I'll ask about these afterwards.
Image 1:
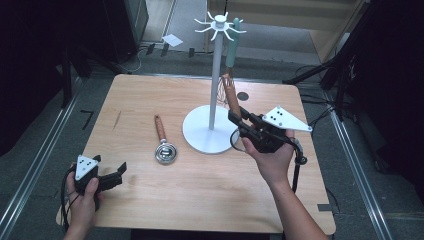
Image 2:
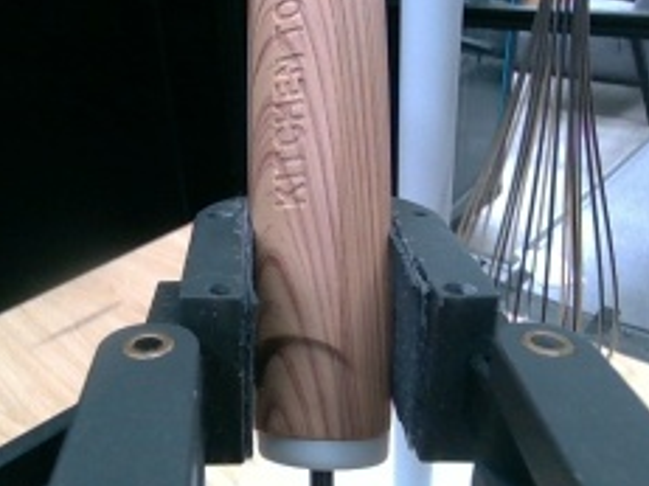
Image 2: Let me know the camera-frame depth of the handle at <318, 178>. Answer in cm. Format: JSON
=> {"answer_cm": 9.2}
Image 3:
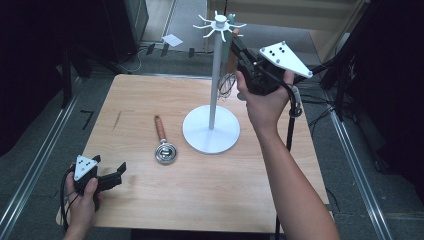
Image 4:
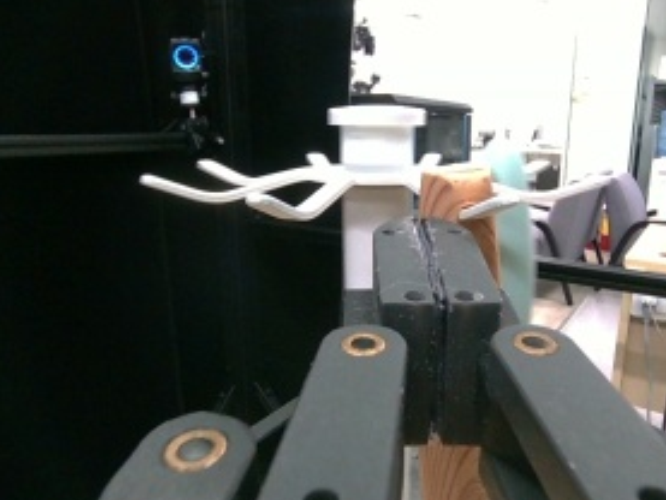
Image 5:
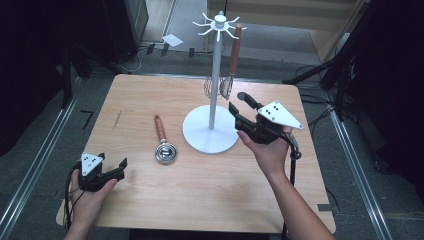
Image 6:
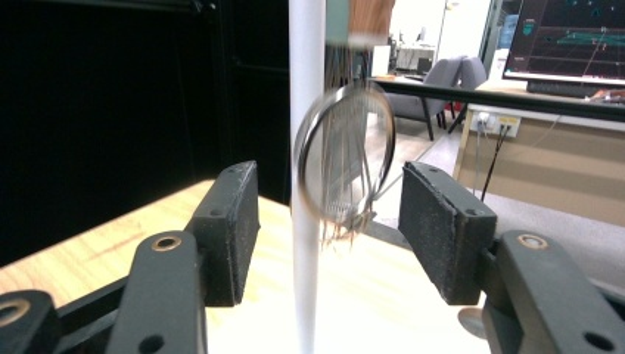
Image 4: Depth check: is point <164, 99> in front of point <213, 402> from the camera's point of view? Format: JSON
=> {"answer": true}
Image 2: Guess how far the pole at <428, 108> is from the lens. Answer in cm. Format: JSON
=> {"answer_cm": 20.3}
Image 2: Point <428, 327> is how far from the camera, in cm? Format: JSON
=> {"answer_cm": 7.9}
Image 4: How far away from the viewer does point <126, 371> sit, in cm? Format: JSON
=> {"answer_cm": 130.9}
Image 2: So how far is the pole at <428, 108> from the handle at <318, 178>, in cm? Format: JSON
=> {"answer_cm": 12.2}
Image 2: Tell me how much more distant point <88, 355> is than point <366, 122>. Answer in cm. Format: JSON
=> {"answer_cm": 40.0}
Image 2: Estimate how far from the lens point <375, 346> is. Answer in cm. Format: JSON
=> {"answer_cm": 9.2}
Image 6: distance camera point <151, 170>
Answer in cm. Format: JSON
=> {"answer_cm": 126.3}
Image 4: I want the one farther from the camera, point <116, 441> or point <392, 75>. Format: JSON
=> {"answer": "point <392, 75>"}
